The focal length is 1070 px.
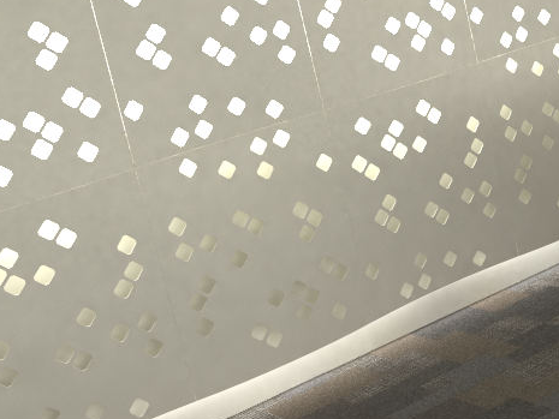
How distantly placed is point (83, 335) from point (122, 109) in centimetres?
58

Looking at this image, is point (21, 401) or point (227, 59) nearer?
point (21, 401)

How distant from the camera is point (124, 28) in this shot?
276 cm

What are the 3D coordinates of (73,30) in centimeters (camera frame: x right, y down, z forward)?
(-52, -45, 270)

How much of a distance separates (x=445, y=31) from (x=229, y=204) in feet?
2.95

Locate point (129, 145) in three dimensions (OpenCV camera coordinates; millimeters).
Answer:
(-387, -167, 2792)

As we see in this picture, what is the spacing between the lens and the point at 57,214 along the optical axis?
269cm

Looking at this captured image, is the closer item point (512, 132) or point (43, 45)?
point (43, 45)

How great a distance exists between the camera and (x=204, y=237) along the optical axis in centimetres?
298

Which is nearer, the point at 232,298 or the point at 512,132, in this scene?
the point at 232,298

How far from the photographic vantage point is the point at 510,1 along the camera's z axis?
340cm

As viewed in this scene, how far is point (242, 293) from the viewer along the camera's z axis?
117 inches

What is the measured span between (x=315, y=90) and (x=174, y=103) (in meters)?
0.43

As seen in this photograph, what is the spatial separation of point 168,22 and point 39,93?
395 mm

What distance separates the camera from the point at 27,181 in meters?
2.65

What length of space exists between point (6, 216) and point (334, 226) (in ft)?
3.10

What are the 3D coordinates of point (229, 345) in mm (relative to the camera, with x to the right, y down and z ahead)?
(-135, 367, 2958)

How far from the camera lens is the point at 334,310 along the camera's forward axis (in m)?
3.20

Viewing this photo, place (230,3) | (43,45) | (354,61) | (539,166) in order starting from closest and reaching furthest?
(43,45) < (230,3) < (354,61) < (539,166)

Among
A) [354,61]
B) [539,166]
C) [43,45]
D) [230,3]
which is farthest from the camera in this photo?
[539,166]

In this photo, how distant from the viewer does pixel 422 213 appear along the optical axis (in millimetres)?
3269

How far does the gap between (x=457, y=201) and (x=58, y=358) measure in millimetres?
1303

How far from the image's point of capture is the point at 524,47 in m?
3.46
